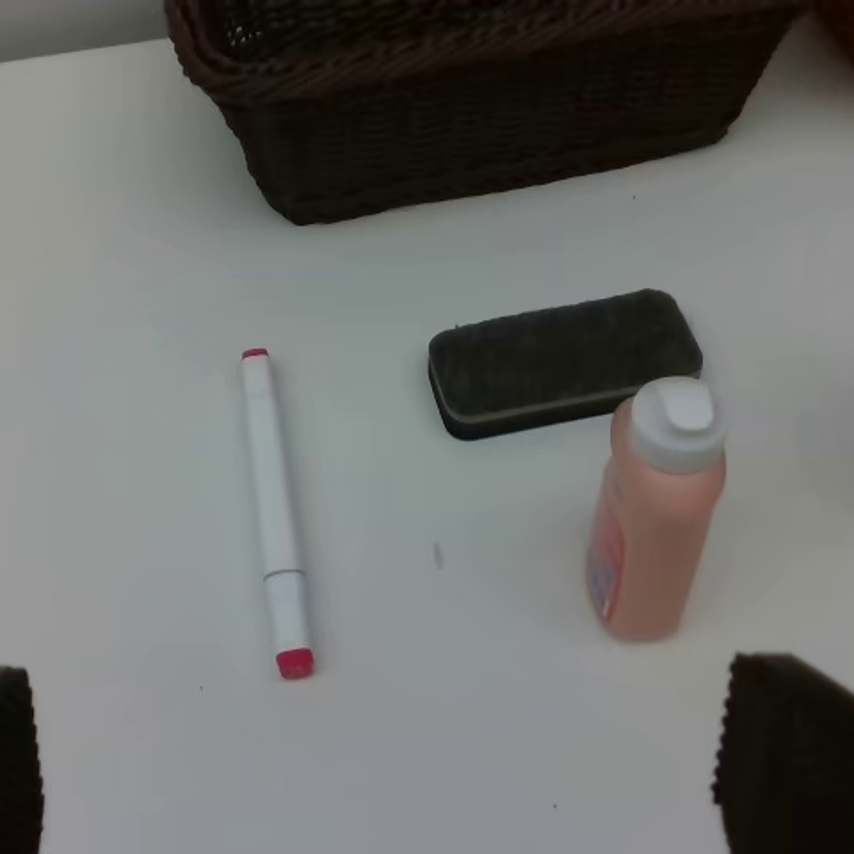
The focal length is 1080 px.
Input: how far ahead along the gripper direction is the pink bottle
Output: Approx. 19.0 centimetres.
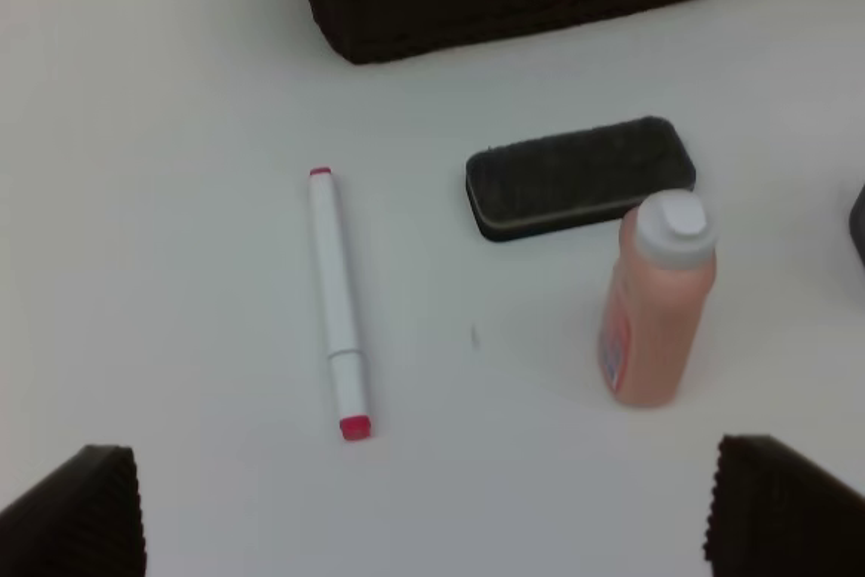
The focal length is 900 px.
Input: how far ahead along the gripper direction is the marker
Output: Approx. 24.2 centimetres.
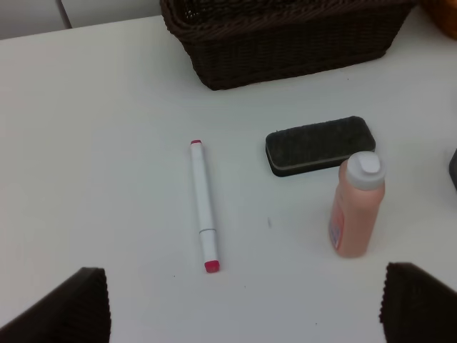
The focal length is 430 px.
Input: how far ahead along the gripper direction is the pink bottle
Output: Approx. 19.0 centimetres.
